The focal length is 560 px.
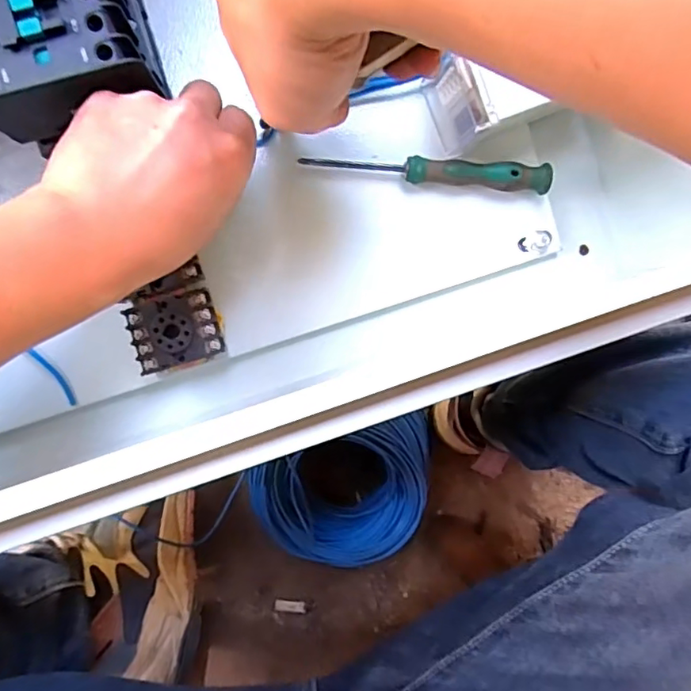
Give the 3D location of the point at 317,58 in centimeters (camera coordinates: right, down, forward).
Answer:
(-0.9, -9.1, 17.7)

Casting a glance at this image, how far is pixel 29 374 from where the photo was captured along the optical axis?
339 mm

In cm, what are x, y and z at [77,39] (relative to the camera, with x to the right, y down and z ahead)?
(-11.9, -13.6, 24.7)

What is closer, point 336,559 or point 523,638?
point 523,638

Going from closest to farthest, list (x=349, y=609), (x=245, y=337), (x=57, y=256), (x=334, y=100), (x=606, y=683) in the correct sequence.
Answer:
1. (x=334, y=100)
2. (x=57, y=256)
3. (x=606, y=683)
4. (x=245, y=337)
5. (x=349, y=609)

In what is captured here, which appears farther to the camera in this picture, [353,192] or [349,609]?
[349,609]

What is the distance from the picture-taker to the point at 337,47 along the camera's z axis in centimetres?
17.7

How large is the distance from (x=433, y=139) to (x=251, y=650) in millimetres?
587

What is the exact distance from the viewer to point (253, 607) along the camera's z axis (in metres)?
0.651

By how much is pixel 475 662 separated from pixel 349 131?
320 millimetres

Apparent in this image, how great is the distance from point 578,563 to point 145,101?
307mm

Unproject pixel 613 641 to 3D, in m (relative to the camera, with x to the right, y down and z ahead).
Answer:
(0.123, 0.135, 0.255)

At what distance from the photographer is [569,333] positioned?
216mm

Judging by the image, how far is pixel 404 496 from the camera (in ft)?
1.952

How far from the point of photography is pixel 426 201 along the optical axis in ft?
1.208

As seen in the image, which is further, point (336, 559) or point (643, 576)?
point (336, 559)

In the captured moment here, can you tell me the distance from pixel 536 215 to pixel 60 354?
320 millimetres

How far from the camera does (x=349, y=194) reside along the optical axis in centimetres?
35.9

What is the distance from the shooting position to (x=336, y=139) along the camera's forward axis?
357 millimetres

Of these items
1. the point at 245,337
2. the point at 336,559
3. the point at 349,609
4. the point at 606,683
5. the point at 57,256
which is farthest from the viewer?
the point at 349,609

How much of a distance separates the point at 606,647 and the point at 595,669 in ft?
0.040

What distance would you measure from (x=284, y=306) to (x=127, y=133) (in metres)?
0.143

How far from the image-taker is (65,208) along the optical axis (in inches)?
9.30
